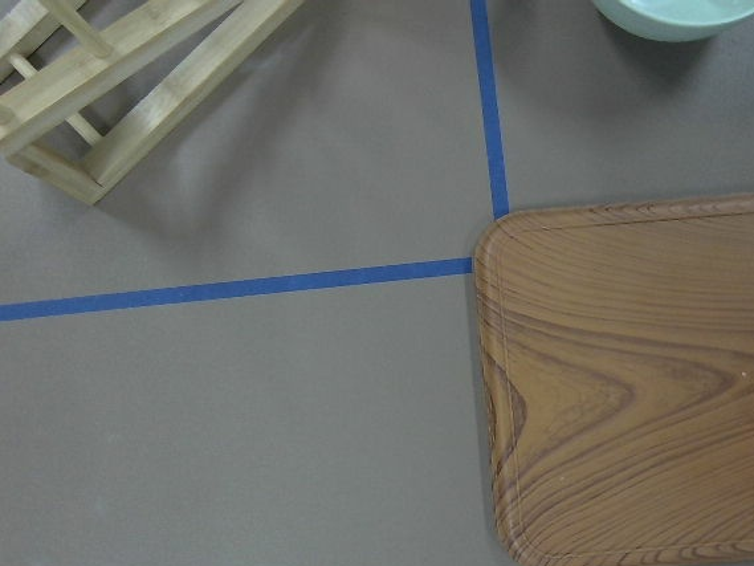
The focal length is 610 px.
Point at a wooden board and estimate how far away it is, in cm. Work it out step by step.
Location: (664, 341)
Endpoints: (659, 203), (685, 564)
Size in the image = √((685 - 659)² + (564 - 203)²) = 362 px
True size ≈ 21.4 cm
Depth = focal length × true size / size in the image = 610 × 21.4 / 362 = 36.1 cm
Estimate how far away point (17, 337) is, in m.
0.39
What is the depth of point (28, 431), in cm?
38.3
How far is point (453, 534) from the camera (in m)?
0.37
